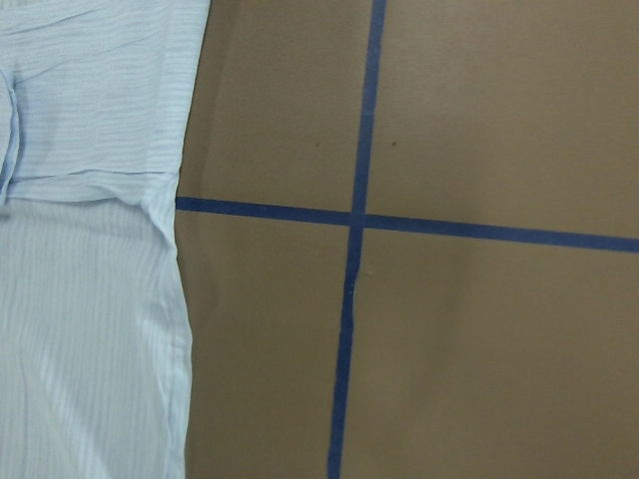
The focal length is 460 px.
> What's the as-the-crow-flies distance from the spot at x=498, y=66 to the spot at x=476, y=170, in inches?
Around 3.0 in
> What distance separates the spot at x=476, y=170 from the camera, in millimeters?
Around 324 mm
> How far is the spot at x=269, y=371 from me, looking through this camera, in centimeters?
Around 32.3 cm
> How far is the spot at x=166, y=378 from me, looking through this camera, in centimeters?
Around 32.2 cm
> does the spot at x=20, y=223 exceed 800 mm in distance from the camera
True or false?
False
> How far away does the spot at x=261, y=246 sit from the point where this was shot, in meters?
Around 0.328 m
